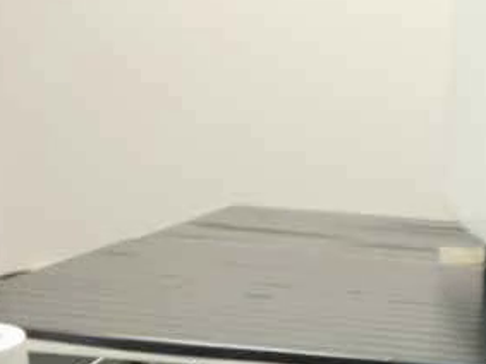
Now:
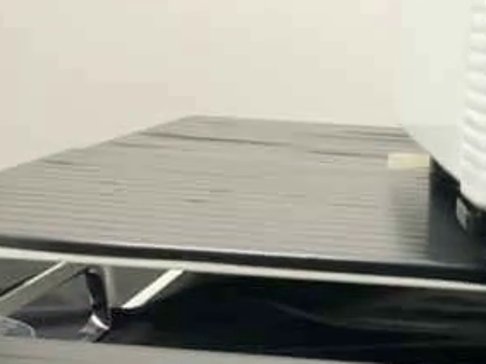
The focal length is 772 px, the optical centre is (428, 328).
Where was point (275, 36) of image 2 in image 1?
[321, 131]
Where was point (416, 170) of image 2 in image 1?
[469, 266]
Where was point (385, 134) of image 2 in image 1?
[432, 227]
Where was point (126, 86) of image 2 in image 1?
[172, 175]
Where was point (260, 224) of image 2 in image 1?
[330, 324]
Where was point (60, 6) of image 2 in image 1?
[113, 98]
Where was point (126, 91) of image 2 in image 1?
[171, 180]
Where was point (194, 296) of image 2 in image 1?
out of view
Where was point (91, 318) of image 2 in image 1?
out of view
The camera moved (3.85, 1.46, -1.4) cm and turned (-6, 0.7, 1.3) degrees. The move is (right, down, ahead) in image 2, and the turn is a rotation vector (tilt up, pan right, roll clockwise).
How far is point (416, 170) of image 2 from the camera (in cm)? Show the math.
In image 1: (469, 266)
Lens distortion: small
With the camera's turn undone = (469, 266) rotated by (6, -0.7, -1.3) degrees = (458, 183)
Disparity in x = 458 - 416 = 42 px
Pixels from centre = 458 - 428 = 30 px
Depth = (focal length × move right - pixels from centre × move ahead) / disparity = (772 × 3.85 - 30 × (-1.4)) / 42 = (2972.2 - (-42)) / 42 = 3014.2 / 42 = 71.8 cm
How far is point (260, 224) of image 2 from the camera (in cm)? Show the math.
In image 1: (330, 324)
Lens distortion: small
With the camera's turn undone = (330, 324) rotated by (6, -0.7, -1.3) degrees = (319, 245)
Disparity in x = 319 - 260 = 59 px
Pixels from centre = 319 - 428 = -109 px
Depth = (focal length × move right - pixels from centre × move ahead) / disparity = (772 × 3.85 - (-109) × (-1.4)) / 59 = (2972.2 - 152.6) / 59 = 2819.6 / 59 = 47.8 cm
